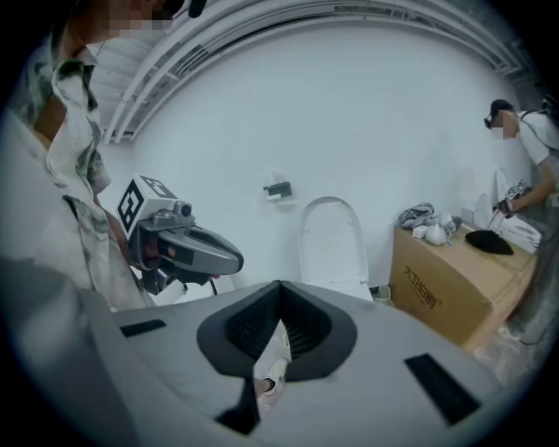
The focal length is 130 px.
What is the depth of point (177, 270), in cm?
14.8
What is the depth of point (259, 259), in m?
1.235
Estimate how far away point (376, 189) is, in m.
0.846
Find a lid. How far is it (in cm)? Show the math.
Pixel: (330, 237)
Opposite edges: (298, 240), (362, 238)
Span in the image = √((362 − 298)² + (240 − 238)²) = 64 px
Physical span ≈ 39.6 cm
Distance = focal length × physical span ÷ span in the image = 130 × 39.6 ÷ 64 = 80.4 cm
